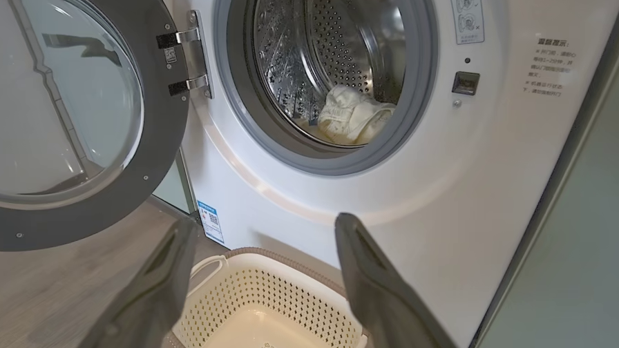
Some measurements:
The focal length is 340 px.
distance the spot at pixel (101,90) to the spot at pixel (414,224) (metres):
0.480
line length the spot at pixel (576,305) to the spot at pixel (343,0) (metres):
0.696
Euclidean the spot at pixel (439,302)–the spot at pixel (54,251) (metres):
0.952
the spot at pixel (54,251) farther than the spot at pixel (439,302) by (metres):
0.341
